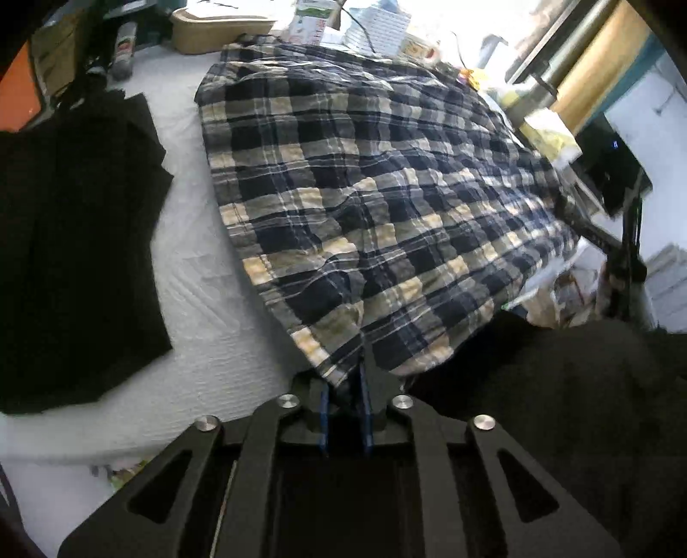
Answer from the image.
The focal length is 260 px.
What depth does the camera see the surface at (318, 133) at?
Along the camera's viewing axis, the surface at (318, 133) is 17.5 centimetres out.

What's the distance between the surface at (288, 231) and the surface at (153, 144)?
The surface at (288, 231) and the surface at (153, 144) are 13.2 centimetres apart.

Estimate how far the surface at (217, 209) lies from the surface at (386, 95) in the physical scene.
The Euclidean distance from the surface at (386, 95) to the surface at (217, 209) measures 19.6 centimetres.

The surface at (217, 209) — depth?
The surface at (217, 209) has a depth from the camera of 14.5 centimetres.

How far does the surface at (304, 427) sit from the surface at (318, 133)?
Between the surface at (318, 133) and the surface at (304, 427), the distance is 18.8 centimetres.

Which has the larger depth value, the surface at (153, 144) or the surface at (386, 95)?
Between the surface at (153, 144) and the surface at (386, 95), the greater distance from the camera belongs to the surface at (386, 95).

